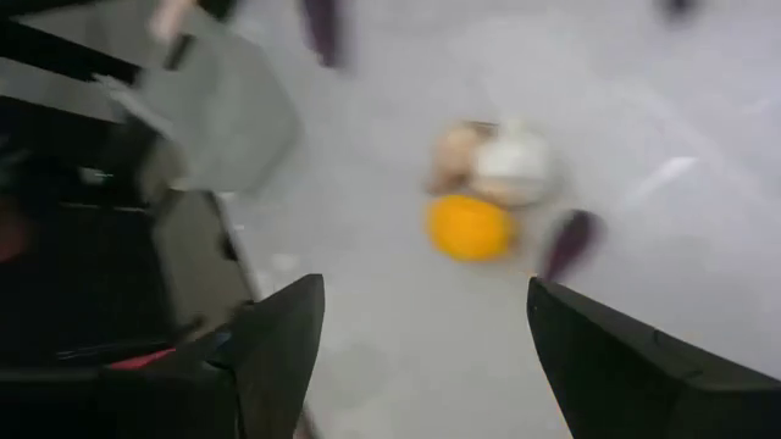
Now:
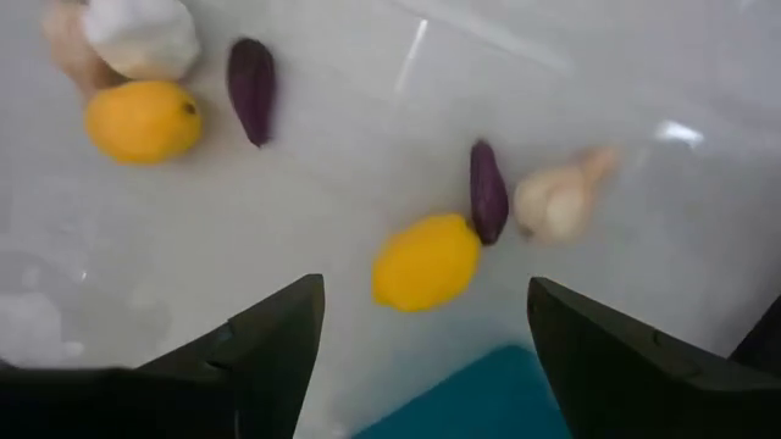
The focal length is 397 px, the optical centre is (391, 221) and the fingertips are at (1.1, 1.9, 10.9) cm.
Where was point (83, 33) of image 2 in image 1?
[472, 157]
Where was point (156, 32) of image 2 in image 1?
[525, 182]
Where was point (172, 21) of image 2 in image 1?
[541, 180]
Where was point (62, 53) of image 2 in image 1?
[446, 157]
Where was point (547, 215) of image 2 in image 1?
out of view
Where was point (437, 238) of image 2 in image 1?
out of view
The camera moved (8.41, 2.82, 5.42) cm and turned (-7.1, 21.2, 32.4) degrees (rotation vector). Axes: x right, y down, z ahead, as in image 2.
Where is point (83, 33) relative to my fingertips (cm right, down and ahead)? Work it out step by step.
In image 1: (472, 157)
Lens distortion: small
Without the rotation = (472, 157) rotated by (7.1, -21.2, -32.4) degrees = (268, 113)
Disparity in x = 268 − 83 = 185 px
Pixels from centre = 268 − 391 = -123 px
Depth = (focal length × move right − pixels from centre × move ahead) / disparity = (397 × 8.41 − (-123) × 5.42) / 185 = (3338.77 − (-666.66)) / 185 = 4005.43 / 185 = 21.7 cm
Right of the camera ≈ -17.1 cm
Down from the camera ≈ -10.4 cm
From the fingertips = (right, down, depth) − fingertips = (-17.1, -10.4, 21.7) − (1.1, 1.9, 10.9) = (-18.2, -12.3, 10.8) cm
If I closed now, would that point be between the fingertips? no
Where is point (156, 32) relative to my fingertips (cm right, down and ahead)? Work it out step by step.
In image 1: (525, 182)
Lens distortion: small
Without the rotation = (525, 182) rotated by (7.1, -21.2, -32.4) degrees = (328, 111)
Disparity in x = 328 − 156 = 172 px
Pixels from centre = 328 − 391 = -63 px
Depth = (focal length × move right − pixels from centre × move ahead) / disparity = (397 × 8.41 − (-63) × 5.42) / 172 = (3338.77 − (-341.46)) / 172 = 3680.23 / 172 = 21.4 cm
Right of the camera ≈ -12.9 cm
Down from the camera ≈ -10.4 cm
From the fingertips = (right, down, depth) − fingertips = (-12.9, -10.4, 21.4) − (1.1, 1.9, 10.9) = (-14.0, -12.3, 10.5) cm
If I closed now, would that point be between the fingertips? no
